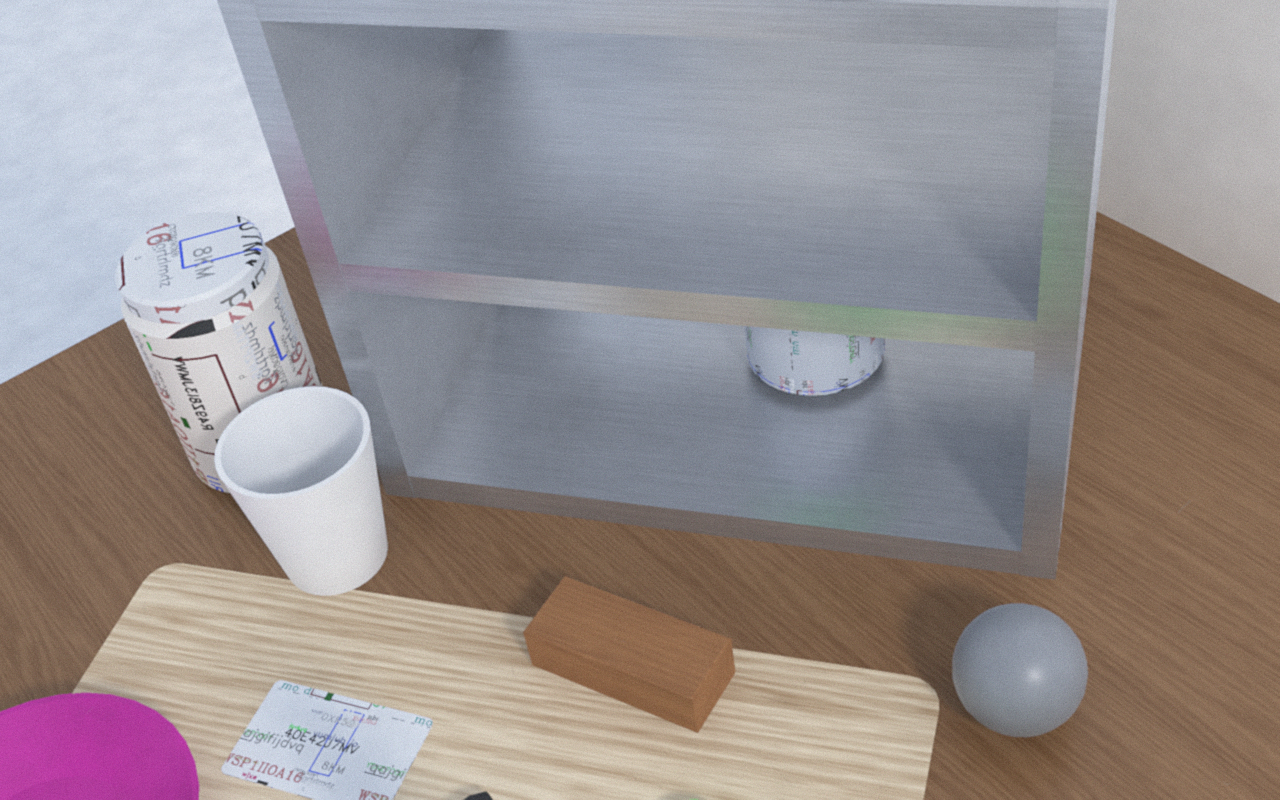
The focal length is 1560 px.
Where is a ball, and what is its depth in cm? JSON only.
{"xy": [1019, 670], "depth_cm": 64.6}
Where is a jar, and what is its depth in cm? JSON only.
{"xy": [211, 325], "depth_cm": 76.7}
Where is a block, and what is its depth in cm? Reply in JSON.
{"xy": [631, 653], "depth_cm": 70.7}
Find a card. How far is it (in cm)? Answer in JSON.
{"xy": [327, 745], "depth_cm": 72.3}
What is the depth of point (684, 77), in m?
0.80
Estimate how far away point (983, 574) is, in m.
0.75
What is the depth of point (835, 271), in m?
0.68
